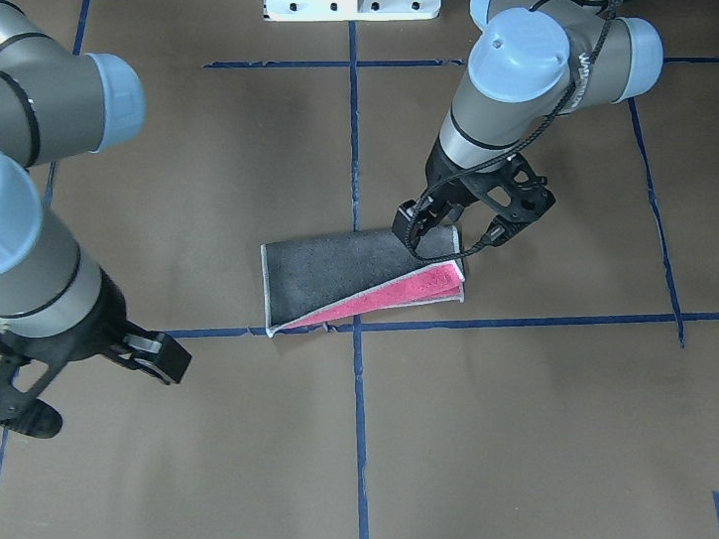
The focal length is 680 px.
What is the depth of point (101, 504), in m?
0.74
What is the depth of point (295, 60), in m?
0.99
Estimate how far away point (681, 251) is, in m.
0.89
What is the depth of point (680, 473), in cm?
78.1
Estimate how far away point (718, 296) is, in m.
0.88
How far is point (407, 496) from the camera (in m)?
0.76
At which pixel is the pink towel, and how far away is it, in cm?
(312, 280), 85.0 cm
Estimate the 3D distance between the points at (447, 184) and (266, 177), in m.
0.31
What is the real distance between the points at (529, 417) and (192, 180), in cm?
52.7
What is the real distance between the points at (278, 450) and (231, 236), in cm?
27.5
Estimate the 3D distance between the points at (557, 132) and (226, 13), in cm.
51.9
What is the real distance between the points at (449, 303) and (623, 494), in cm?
29.2
